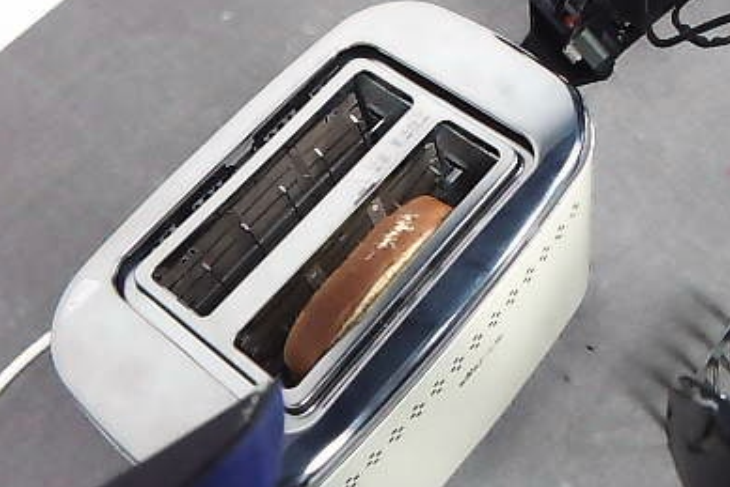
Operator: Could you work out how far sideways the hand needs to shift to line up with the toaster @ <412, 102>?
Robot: 3.2cm left
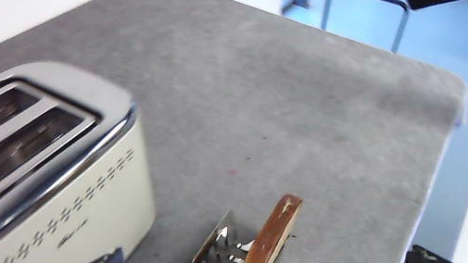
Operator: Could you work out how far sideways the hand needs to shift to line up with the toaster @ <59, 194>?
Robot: 15.9cm left
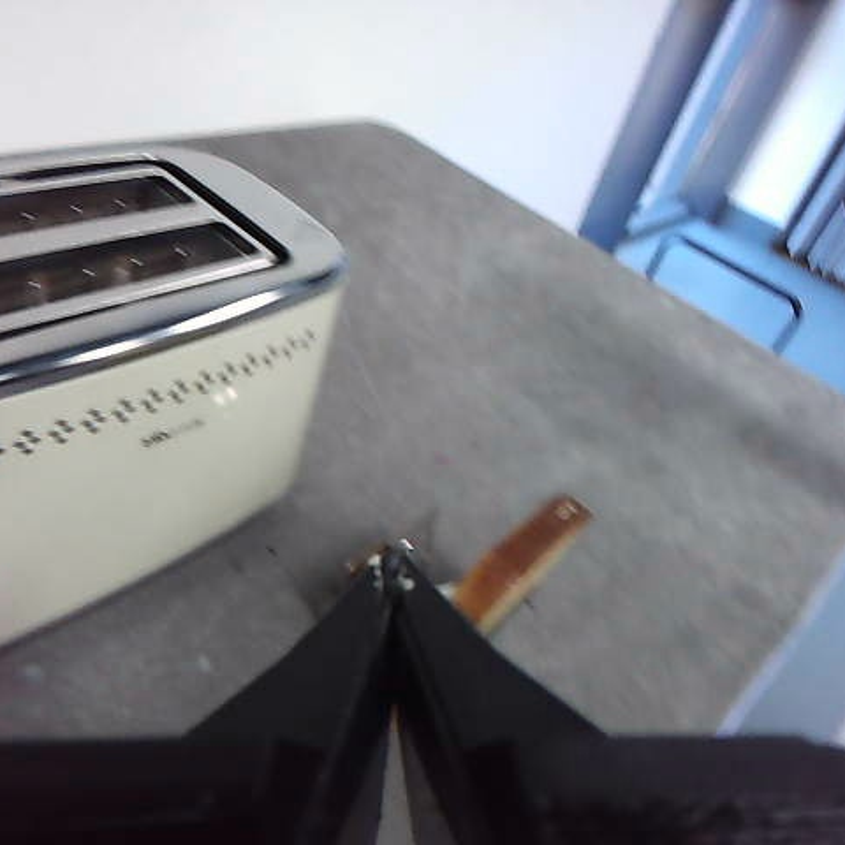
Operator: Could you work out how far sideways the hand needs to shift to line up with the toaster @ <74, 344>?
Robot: 11.9cm left
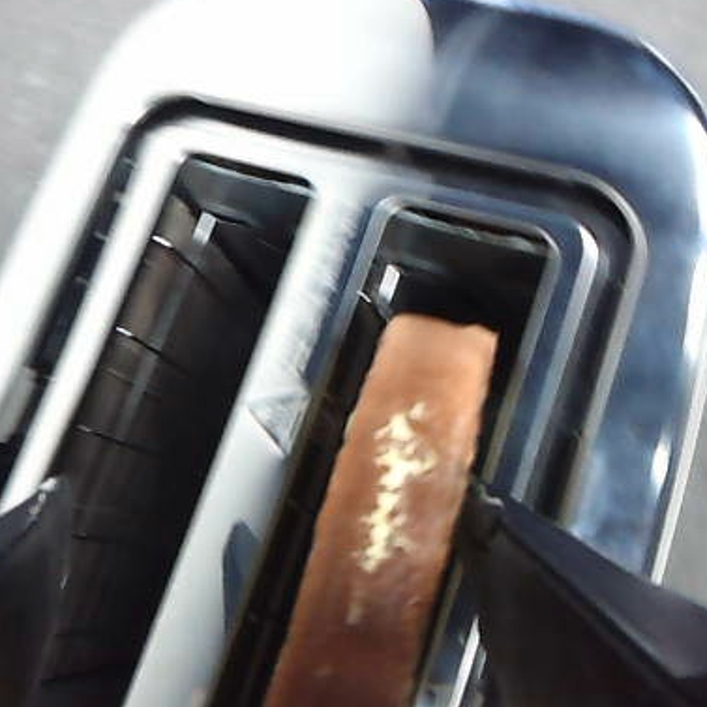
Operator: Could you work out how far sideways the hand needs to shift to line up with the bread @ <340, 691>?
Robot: 1.1cm right
